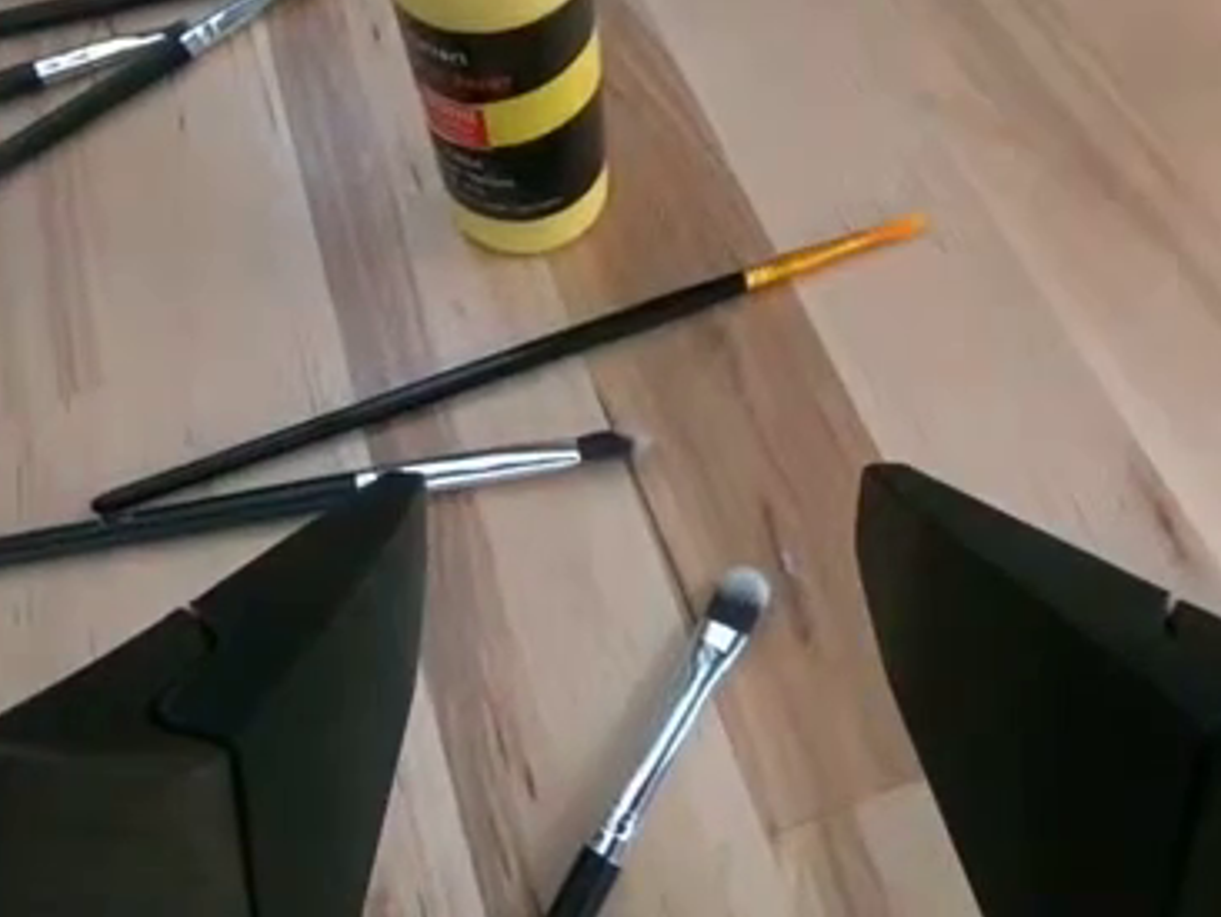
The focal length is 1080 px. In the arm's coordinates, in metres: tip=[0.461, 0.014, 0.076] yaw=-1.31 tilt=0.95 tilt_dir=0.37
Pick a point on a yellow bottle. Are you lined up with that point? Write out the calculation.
Yellow bottle: pixel (485, 21)
Going straight down, the gripper lands at: (692, 698)
Offset right in the picture ~ -0.024 m
Offset up in the picture ~ 0.084 m
Picture right, in the arm's axes = (cos(yaw), sin(yaw)) = (cos(-1.31), sin(-1.31)) = (0.258, -0.966)
Picture up, in the arm's axes = (-sin(yaw), cos(yaw)) = (0.966, 0.258)
Move = offset right * picture right + offset up * picture up = -0.024 * (0.258, -0.966) + 0.084 * (0.966, 0.258) = (0.075, 0.045) m
Goal = tip + move = (0.461, 0.014) + (0.075, 0.045) = (0.536, 0.059) m
Length of the move = sqrt(0.075**2 + 0.045**2) = 0.087 m
Lined up (within 0.02 m)? 0.087 >= 0.02, so no
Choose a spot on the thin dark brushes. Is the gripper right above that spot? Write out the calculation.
Thin dark brushes: pixel (508, 355)
Going straight down, the gripper lands at: (692, 698)
Offset right in the picture ~ -0.031 m
Offset up in the picture ~ 0.063 m
Picture right, in the arm's axes = (cos(yaw), sin(yaw)) = (cos(-1.31), sin(-1.31)) = (0.258, -0.966)
Picture up, in the arm's axes = (-sin(yaw), cos(yaw)) = (0.966, 0.258)
Move = offset right * picture right + offset up * picture up = -0.031 * (0.258, -0.966) + 0.063 * (0.966, 0.258) = (0.053, 0.046) m
Goal = tip + move = (0.461, 0.014) + (0.053, 0.046) = (0.514, 0.060) m
Length of the move = sqrt(0.053**2 + 0.046**2) = 0.070 m
Lined up (within 0.02 m)? 0.070 >= 0.02, so no
